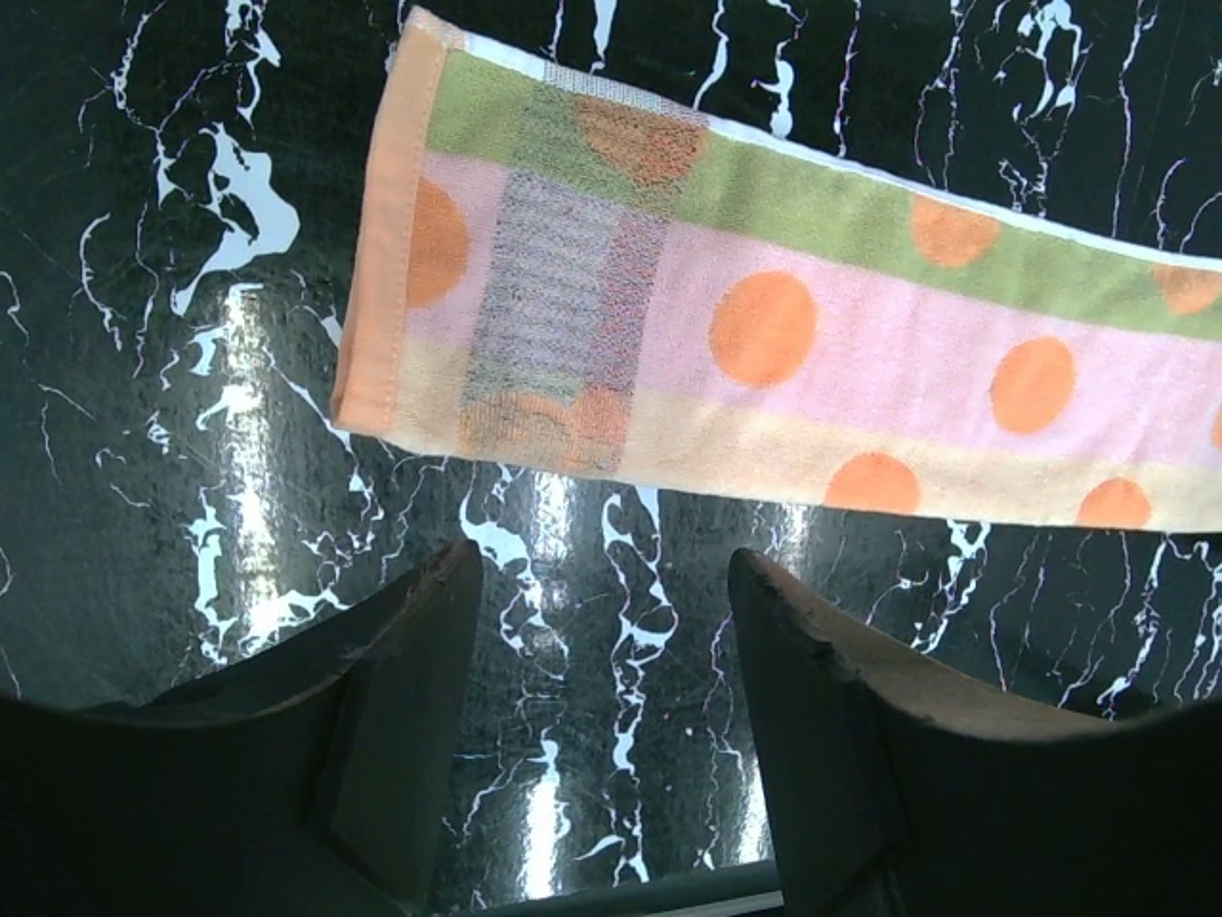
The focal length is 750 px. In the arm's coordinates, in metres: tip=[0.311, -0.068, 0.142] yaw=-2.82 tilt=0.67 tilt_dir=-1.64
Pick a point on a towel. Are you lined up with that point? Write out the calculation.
Towel: at (621, 285)
Spot straight below the gripper: (511, 439)
Error right in the image ≈ 0.040 m
Error up in the image ≈ 0.052 m
Image right, in the arm's axes = (cos(yaw), sin(yaw)) = (cos(-2.82), sin(-2.82)) = (-0.949, -0.316)
Image up, in the arm's axes = (-sin(yaw), cos(yaw)) = (0.316, -0.949)
Move = error right × image right + error up × image up = 0.040 × (-0.949, -0.316) + 0.052 × (0.316, -0.949) = (-0.022, -0.062) m
Goal = tip + move = (0.311, -0.068) + (-0.022, -0.062) = (0.289, -0.130) m
Distance to move = √((-0.022)² + (-0.062)²) = 0.066 m
Lined up (within 0.02 m)? 0.066 ≥ 0.02, so no
